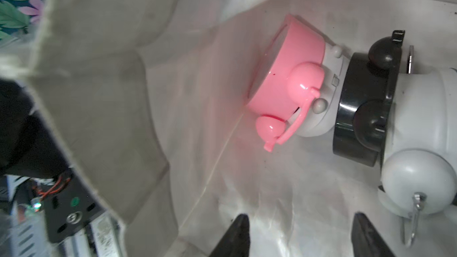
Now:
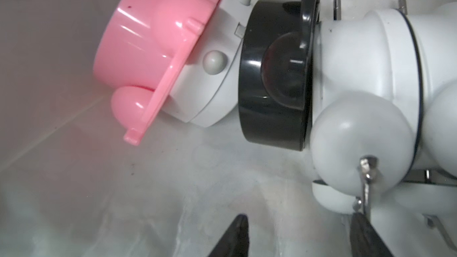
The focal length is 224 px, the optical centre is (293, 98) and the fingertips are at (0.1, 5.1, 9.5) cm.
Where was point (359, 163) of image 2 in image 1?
[413, 196]
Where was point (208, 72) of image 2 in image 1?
[315, 112]
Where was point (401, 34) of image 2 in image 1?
out of view
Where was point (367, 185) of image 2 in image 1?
[417, 210]
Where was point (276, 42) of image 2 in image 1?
[364, 105]
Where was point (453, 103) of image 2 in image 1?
out of view
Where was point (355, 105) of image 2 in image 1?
[415, 159]
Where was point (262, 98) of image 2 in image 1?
[349, 131]
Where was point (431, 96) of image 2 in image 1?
out of view
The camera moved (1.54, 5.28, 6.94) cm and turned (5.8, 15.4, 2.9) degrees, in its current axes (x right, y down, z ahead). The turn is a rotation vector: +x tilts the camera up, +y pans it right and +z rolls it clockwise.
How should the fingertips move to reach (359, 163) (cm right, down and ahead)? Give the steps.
Same point in image 1: (413, 196)
Lens distortion: small, but non-square pixels can throw off triangulation
Depth ≈ 10.4 cm
Right of the camera ≈ 3.1 cm
Down from the camera ≈ 2.8 cm
Offset = (right, down, depth) − fingertips = (3.1, 2.8, 10.4) − (0.1, 5.1, 9.5) = (3.0, -2.3, 0.9) cm
If I closed now, would that point be between the fingertips? no
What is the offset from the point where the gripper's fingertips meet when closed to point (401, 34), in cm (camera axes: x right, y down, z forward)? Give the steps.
Same point in image 1: out of view, so can't triangulate
Depth ≈ 11.2 cm
Right of the camera ≈ 5.4 cm
Down from the camera ≈ -3.0 cm
Offset = (right, down, depth) − fingertips = (5.4, -3.0, 11.2) − (0.1, 5.1, 9.5) = (5.3, -8.1, 1.7) cm
If I closed now, would that point be between the fingertips? no
